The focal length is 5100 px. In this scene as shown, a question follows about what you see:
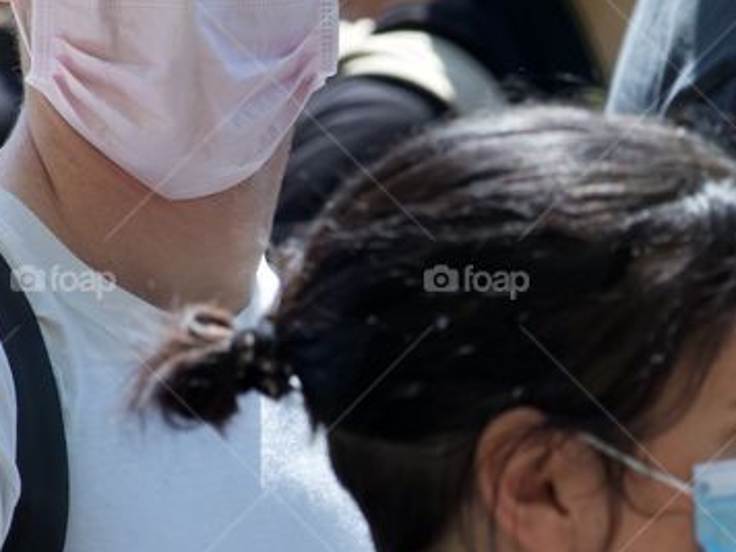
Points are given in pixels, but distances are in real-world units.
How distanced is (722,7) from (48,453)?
1290 millimetres

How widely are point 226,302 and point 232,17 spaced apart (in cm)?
32

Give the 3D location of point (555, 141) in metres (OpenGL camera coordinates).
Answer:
(0.16, 0.11, -4.24)

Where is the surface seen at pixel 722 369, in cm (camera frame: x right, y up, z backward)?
(30, -8, -430)

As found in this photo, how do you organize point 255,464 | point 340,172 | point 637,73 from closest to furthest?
point 255,464, point 637,73, point 340,172

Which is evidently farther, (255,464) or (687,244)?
(255,464)

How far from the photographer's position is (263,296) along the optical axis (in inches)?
227

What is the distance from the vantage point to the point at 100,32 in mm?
5578

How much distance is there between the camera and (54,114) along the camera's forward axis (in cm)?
553

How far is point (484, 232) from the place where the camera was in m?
4.12

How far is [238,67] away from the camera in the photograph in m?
5.66

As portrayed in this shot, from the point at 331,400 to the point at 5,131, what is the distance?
4686mm

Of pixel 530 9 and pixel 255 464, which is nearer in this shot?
pixel 255 464

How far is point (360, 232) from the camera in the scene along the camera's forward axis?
4.21m

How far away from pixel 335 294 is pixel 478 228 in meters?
0.16

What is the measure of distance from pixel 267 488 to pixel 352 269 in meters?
0.97

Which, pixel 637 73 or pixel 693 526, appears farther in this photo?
pixel 637 73

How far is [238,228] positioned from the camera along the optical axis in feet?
18.7

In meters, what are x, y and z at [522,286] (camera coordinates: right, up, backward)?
(0.12, -0.01, -4.12)

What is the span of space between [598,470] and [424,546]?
0.52 ft

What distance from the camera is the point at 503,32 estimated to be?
878 centimetres

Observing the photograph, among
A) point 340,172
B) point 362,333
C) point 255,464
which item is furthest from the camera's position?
point 340,172

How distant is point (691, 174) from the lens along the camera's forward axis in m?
4.32
